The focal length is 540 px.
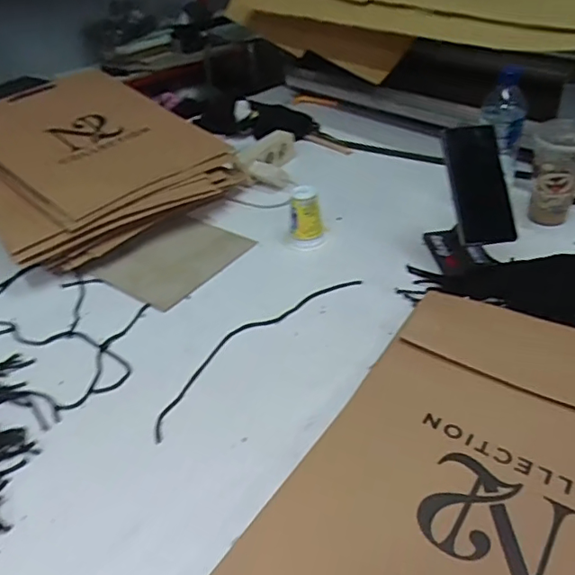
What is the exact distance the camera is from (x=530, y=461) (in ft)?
1.667

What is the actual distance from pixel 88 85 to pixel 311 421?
2.981ft

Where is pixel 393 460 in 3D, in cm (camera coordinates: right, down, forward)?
(10.2, 16.6, 51.7)

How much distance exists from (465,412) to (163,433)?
1.056ft

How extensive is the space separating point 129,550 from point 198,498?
7.5 cm

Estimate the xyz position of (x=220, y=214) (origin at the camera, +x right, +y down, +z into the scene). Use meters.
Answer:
(-0.119, -0.130, 0.957)

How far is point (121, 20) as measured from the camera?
194.8 cm

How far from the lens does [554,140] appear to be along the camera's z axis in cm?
78.5

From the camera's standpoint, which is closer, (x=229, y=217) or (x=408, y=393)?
(x=408, y=393)

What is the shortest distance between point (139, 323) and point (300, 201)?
29.2cm

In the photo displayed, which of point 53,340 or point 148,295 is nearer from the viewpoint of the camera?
point 53,340

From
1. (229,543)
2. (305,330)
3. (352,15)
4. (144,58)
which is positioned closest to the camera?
(229,543)

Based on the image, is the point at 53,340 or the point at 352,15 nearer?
the point at 53,340

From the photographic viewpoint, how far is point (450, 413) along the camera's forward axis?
550mm

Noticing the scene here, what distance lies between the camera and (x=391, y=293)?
750mm

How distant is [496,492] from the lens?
485mm

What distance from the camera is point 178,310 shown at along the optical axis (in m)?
0.747

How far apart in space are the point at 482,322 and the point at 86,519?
495 mm

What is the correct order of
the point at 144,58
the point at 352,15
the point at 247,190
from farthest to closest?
the point at 144,58
the point at 352,15
the point at 247,190

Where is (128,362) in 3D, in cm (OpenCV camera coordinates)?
(-20.0, 9.4, 67.4)

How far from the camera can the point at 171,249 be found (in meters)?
0.860

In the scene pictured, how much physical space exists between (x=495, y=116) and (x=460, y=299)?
296mm

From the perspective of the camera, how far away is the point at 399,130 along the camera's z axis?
4.057ft
